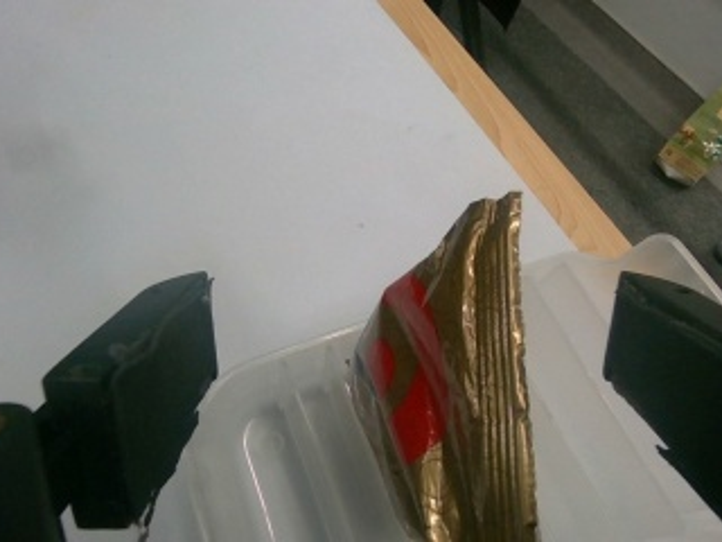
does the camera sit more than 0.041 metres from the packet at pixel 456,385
Yes.
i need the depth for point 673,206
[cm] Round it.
I'd estimate 126 centimetres.
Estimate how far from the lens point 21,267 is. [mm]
Approximately 283 millimetres.
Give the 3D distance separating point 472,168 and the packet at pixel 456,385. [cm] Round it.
Looks like 30 centimetres.
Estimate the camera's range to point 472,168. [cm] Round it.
Around 36 centimetres.
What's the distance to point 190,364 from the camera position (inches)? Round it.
Somewhere near 3 inches.
